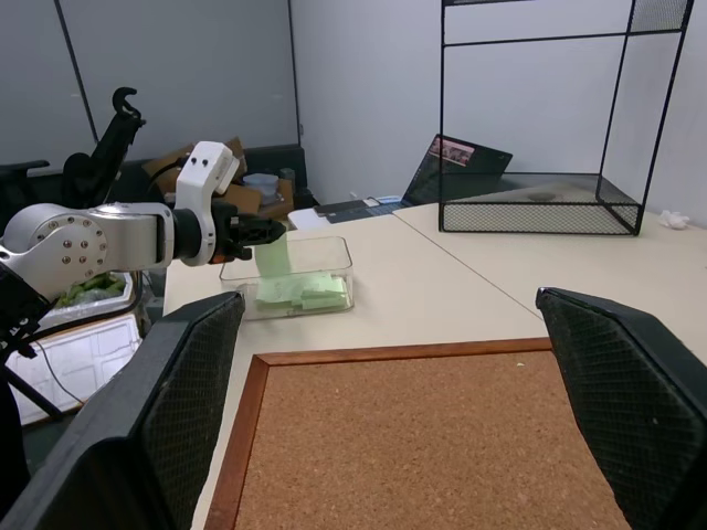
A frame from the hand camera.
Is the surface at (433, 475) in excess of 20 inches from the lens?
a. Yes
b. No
b. No
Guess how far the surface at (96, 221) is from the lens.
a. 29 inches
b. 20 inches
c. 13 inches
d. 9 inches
c. 13 inches
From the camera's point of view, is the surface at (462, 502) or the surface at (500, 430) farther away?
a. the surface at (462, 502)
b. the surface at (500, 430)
b. the surface at (500, 430)
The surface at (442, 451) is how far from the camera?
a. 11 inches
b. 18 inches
a. 11 inches
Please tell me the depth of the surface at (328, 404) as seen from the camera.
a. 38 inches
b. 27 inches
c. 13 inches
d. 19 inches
c. 13 inches
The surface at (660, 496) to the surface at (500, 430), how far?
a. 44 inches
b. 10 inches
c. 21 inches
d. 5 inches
b. 10 inches
